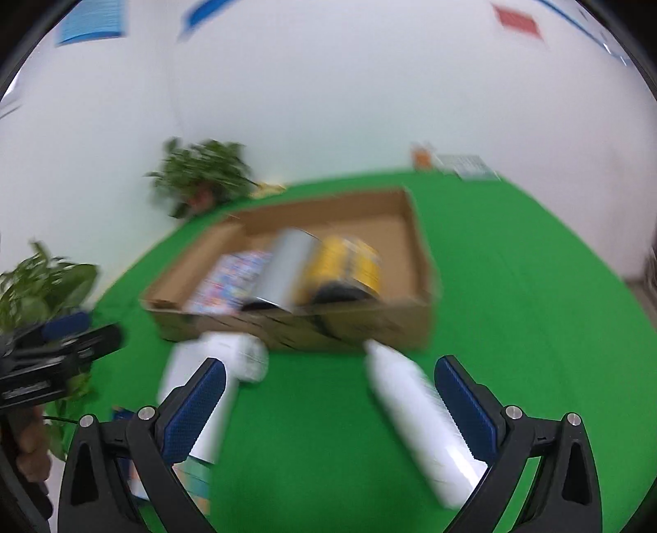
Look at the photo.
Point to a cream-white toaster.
This image doesn't seem to have a cream-white toaster in it.
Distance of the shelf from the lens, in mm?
I can't find the shelf in this picture.
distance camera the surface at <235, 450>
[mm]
Approx. 213 millimeters.
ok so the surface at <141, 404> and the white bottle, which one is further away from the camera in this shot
The surface at <141, 404>.
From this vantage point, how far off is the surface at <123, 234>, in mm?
Approx. 761 millimeters.
